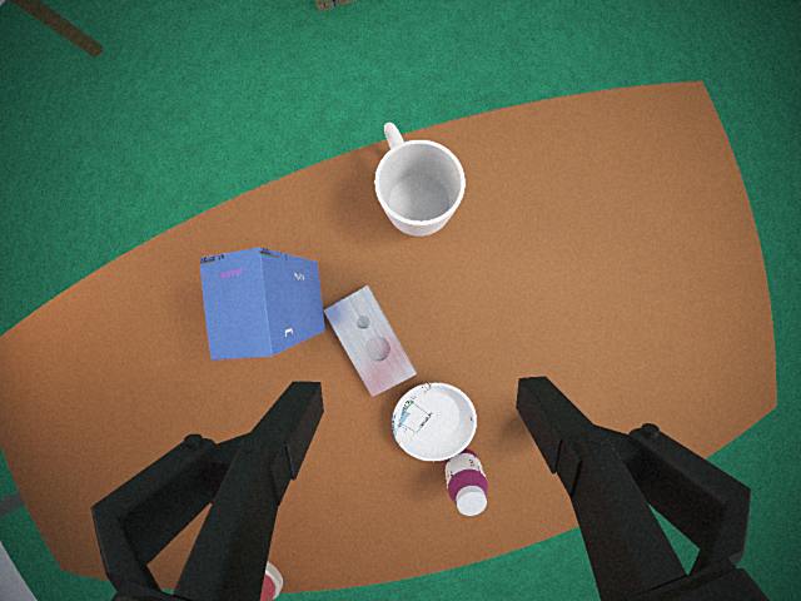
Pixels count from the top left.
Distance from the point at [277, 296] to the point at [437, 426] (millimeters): 248
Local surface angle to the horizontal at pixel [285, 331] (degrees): 90
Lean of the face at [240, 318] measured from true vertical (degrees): 90
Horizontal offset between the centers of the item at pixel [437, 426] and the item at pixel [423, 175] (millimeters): 248
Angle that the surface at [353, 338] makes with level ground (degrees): 0
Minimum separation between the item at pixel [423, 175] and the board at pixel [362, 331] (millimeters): 72
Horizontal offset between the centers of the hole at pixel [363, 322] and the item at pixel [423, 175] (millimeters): 149
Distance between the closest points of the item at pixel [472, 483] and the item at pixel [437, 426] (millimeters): 7
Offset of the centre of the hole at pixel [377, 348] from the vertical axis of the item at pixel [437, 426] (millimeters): 105
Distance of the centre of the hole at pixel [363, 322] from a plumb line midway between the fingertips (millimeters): 60
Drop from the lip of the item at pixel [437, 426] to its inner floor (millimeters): 23
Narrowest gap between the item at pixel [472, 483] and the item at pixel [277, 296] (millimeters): 212
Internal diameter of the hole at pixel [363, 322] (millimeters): 15
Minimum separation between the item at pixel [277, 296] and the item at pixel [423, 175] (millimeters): 95
